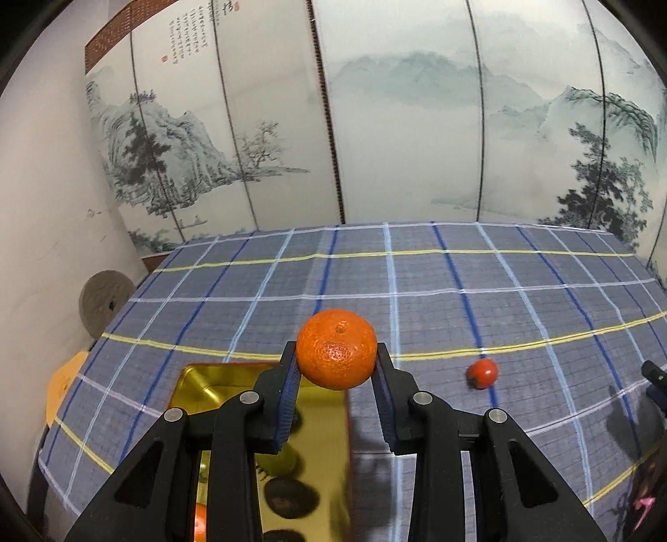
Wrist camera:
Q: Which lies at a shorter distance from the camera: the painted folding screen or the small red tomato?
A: small red tomato
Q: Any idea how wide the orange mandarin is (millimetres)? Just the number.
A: 33
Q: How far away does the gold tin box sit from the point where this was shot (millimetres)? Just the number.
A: 244
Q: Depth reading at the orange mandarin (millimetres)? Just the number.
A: 97
